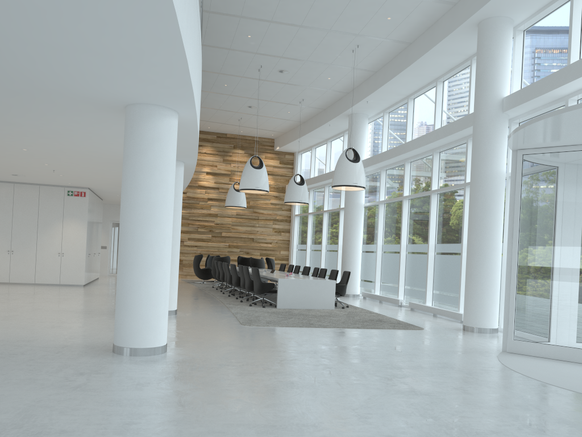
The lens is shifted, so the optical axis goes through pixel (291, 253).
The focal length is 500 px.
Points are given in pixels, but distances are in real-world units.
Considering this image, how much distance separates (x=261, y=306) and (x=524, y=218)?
21.7ft

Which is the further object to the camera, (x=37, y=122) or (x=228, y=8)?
(x=228, y=8)

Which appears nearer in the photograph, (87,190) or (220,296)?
(220,296)

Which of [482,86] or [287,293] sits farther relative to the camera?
[287,293]

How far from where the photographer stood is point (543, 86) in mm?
8641

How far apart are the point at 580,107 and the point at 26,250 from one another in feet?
49.1

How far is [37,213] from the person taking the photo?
607 inches

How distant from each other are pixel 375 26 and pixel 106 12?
30.2 ft

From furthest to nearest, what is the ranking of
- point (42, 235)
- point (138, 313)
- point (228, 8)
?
point (42, 235), point (228, 8), point (138, 313)

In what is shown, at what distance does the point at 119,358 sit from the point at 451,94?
10564mm

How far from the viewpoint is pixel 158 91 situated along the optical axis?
567 cm

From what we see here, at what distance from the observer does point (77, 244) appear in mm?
15703

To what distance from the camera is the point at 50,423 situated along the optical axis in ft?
12.3

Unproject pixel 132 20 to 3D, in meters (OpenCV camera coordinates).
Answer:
(-1.23, -1.81, 3.91)

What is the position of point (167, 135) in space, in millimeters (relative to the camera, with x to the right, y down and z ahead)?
(-1543, -1475, 6321)

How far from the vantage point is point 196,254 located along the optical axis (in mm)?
22805

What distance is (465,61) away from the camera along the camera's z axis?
1197cm

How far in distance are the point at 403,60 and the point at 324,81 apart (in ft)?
10.7

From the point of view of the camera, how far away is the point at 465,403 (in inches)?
191

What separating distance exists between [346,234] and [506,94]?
25.8ft

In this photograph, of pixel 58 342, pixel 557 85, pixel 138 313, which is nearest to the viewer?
pixel 138 313

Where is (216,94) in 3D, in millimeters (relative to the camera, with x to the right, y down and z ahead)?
(-2580, -5473, 17400)

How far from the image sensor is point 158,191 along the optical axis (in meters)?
6.26
